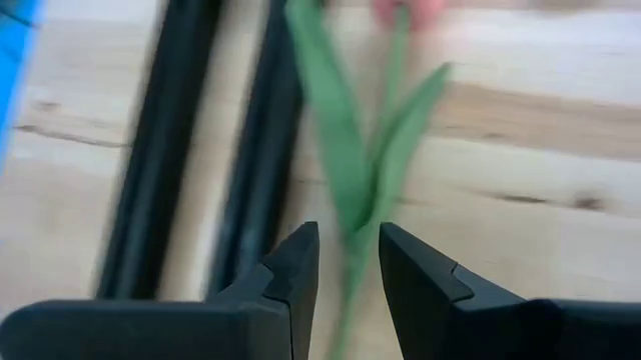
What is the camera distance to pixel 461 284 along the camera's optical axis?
65 mm

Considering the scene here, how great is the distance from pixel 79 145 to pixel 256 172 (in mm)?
126

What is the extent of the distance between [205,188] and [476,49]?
14.6 cm

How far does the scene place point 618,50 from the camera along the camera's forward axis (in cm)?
13.0

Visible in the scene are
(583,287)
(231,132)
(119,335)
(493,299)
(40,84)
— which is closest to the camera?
(119,335)

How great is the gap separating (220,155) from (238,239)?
48 millimetres

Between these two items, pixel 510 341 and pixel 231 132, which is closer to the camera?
pixel 510 341

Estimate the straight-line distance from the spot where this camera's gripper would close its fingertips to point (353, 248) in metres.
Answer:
0.031

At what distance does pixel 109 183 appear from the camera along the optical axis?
0.182 m

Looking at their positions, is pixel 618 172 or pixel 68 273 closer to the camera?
pixel 618 172

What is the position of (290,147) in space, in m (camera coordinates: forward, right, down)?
(0.151, -0.015, -0.016)

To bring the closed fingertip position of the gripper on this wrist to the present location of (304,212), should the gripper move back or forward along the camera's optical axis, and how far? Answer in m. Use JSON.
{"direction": "forward", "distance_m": 0.043}

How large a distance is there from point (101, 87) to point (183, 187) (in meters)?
0.089

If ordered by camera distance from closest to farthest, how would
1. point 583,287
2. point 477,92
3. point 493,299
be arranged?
point 493,299
point 583,287
point 477,92

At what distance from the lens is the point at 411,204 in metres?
0.142

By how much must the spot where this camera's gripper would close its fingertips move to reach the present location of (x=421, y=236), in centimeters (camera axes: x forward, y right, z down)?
(3.0, 3.2, 0.4)

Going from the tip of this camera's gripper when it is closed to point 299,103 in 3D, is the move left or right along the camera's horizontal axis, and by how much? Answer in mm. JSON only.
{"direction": "left", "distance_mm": 21}

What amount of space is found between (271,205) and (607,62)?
151mm

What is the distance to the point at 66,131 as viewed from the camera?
198 millimetres

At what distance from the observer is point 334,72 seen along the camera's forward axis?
12.9cm

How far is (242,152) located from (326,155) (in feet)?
0.141

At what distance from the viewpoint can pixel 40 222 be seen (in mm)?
193

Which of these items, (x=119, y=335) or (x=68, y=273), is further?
(x=68, y=273)

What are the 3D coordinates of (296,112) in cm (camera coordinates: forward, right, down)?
(15.1, -1.2, -3.3)

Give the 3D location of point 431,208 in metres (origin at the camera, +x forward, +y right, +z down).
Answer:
(0.140, 0.047, 0.011)

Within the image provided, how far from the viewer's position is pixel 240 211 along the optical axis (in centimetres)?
14.8

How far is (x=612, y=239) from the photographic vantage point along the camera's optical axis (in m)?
0.121
